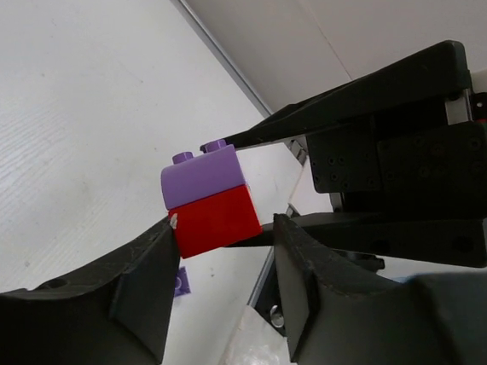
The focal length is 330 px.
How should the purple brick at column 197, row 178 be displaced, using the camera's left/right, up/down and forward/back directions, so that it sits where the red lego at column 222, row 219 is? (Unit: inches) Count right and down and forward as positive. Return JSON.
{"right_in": 0.4, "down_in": 0.7, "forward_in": 0.0}
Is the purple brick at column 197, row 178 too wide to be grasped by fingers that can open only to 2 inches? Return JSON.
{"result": false}
